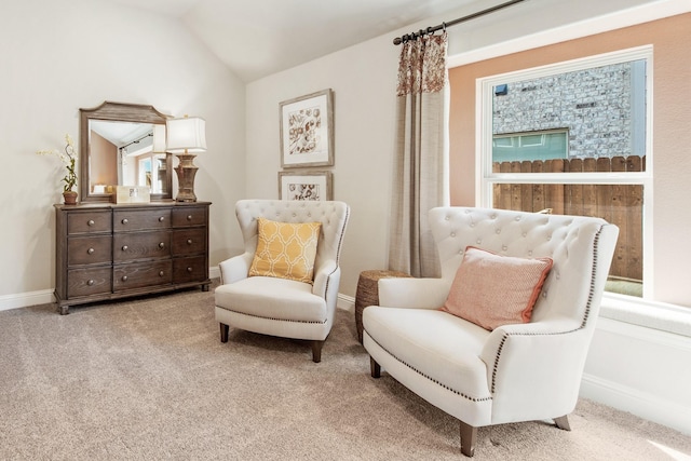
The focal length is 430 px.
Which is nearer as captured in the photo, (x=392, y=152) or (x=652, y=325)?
(x=652, y=325)

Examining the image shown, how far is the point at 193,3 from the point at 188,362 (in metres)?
3.34

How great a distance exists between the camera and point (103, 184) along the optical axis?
4.09 meters

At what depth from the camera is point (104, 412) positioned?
202 centimetres

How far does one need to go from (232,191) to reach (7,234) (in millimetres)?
2142

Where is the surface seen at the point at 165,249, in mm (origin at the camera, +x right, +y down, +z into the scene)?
(-1694, 183, 4043)

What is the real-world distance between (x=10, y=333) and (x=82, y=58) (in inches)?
96.9

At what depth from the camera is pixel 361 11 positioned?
3.21 meters

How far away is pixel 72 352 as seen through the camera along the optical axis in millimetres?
2744

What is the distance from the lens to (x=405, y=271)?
3066mm

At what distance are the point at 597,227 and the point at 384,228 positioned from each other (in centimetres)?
181

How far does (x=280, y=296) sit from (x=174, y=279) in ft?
6.29

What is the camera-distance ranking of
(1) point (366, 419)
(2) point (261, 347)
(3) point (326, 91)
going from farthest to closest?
(3) point (326, 91) → (2) point (261, 347) → (1) point (366, 419)

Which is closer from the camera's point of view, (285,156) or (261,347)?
(261,347)

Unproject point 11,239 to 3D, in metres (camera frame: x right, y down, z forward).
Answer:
(-2.89, 0.07, 3.71)

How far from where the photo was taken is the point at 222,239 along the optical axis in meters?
5.05

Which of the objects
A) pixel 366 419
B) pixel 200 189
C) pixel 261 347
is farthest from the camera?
pixel 200 189

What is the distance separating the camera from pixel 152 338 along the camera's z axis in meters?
3.01

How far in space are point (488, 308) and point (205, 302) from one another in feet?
8.89

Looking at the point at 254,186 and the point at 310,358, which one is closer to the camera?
the point at 310,358

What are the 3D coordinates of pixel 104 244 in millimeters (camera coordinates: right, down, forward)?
(-2080, 121, 3697)

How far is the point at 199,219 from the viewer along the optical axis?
4.24 metres

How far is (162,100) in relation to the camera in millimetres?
4430
